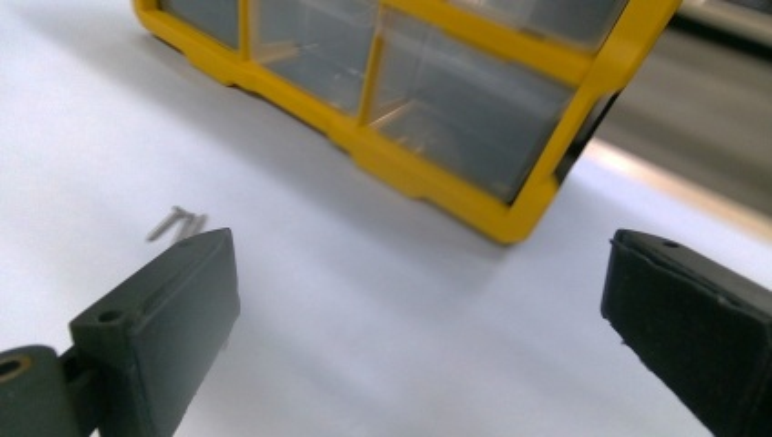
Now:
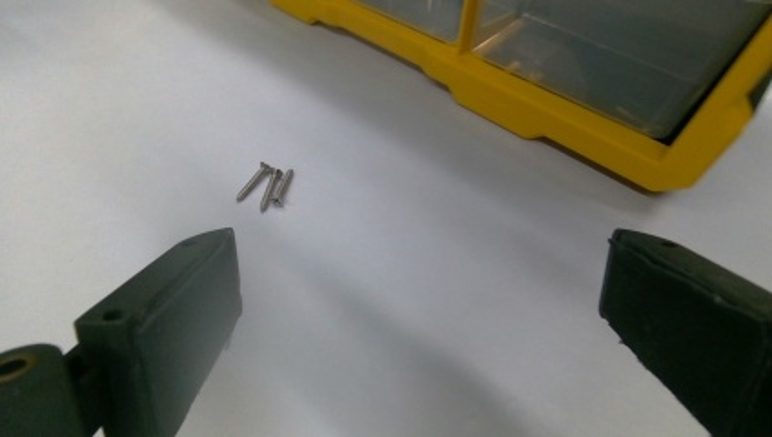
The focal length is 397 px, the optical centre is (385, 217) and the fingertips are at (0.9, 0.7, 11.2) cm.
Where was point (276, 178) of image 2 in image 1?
[187, 221]
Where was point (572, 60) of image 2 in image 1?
[450, 140]
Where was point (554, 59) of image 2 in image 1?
[435, 137]
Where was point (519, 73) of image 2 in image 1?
[406, 146]
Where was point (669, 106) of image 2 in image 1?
[510, 179]
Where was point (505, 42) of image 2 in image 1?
[396, 120]
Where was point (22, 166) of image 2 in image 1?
out of view
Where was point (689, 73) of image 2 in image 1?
[520, 156]
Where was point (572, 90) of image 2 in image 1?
[447, 162]
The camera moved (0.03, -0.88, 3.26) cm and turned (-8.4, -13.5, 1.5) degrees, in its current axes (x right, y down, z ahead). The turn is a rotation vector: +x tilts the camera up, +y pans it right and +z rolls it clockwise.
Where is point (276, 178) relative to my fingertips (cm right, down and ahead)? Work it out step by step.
Match in image 1: (187, 221)
Lens distortion: small, but there's too little parallax to triangulate reliably
Estimated depth ≈ 20.2 cm
Right of the camera = (x - centre x) * depth / focal length = (276 - 385) * 20.2 / 397 = -5.5 cm
Down from the camera = (y - centre y) * depth / focal length = (178 - 217) * 20.2 / 397 = -2.0 cm
From the fingertips = (right, down, depth) - fingertips = (-5.5, -2.0, 20.2) - (0.9, 0.7, 11.2) = (-6.4, -2.7, 9.0) cm
Would the fingertips close on that exact spot? no
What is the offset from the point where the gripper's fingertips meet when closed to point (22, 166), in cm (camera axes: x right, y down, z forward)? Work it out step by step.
Match in image 1: out of view, so can't triangulate
Estimated depth ≈ 20.5 cm
Right of the camera ≈ -18.9 cm
Down from the camera ≈ -2.7 cm
From the fingertips = (right, down, depth) - fingertips = (-18.9, -2.7, 20.5) - (0.9, 0.7, 11.2) = (-19.8, -3.4, 9.3) cm
Would the fingertips close on that exact spot? no
